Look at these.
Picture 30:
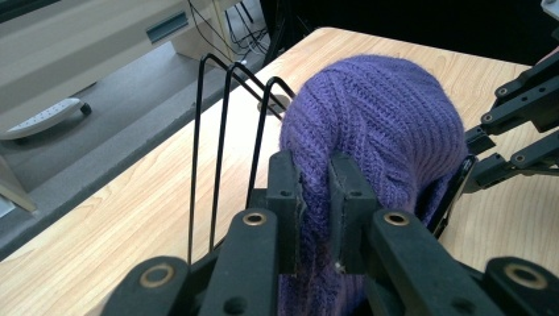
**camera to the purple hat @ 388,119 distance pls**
11 cm.

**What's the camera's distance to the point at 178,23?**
134 cm.

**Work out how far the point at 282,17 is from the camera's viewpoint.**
135 cm.

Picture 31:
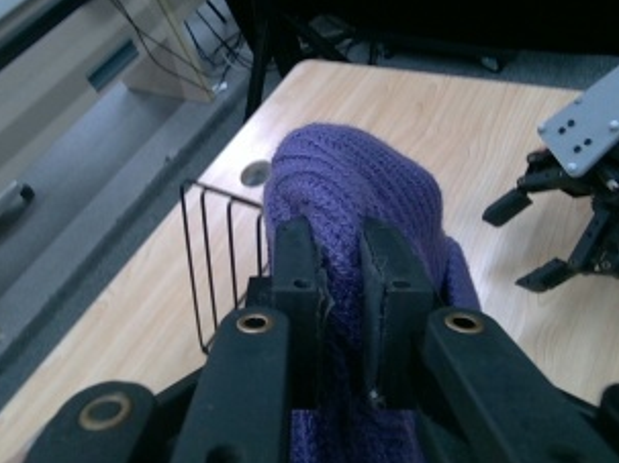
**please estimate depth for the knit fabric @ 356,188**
11 cm.

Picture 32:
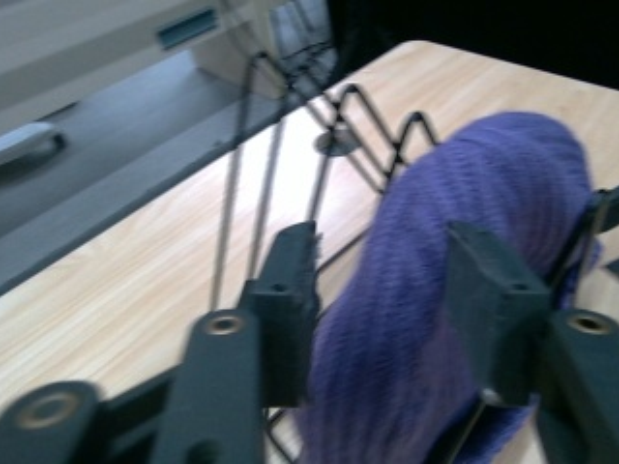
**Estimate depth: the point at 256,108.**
167 cm.

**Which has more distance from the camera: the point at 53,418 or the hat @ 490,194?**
The hat @ 490,194.

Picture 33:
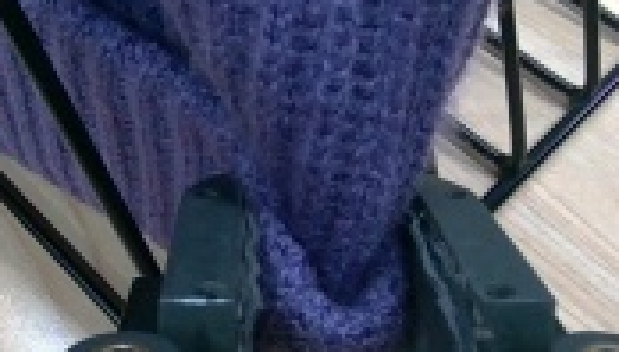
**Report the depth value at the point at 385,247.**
9 cm.

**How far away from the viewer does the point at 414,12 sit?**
7 cm.

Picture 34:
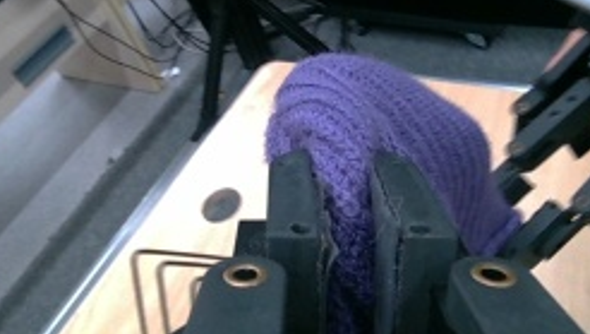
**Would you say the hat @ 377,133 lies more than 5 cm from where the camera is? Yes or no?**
Yes.

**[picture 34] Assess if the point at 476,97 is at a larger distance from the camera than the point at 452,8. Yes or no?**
No.

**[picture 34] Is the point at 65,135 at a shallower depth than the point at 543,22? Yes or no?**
No.

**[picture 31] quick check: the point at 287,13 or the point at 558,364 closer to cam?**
The point at 558,364.

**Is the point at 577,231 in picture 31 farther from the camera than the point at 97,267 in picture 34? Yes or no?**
No.

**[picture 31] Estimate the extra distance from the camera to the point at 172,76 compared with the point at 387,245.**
170 cm.

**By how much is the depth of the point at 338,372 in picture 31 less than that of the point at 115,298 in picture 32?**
25 cm.

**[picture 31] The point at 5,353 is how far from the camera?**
133 cm.

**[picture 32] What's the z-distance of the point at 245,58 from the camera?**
165 cm.

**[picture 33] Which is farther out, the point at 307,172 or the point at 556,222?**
The point at 556,222.

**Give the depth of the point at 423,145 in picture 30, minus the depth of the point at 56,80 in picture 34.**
-198 cm.

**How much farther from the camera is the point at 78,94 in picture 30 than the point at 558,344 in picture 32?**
170 cm.

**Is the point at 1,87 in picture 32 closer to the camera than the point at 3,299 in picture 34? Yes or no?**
Yes.

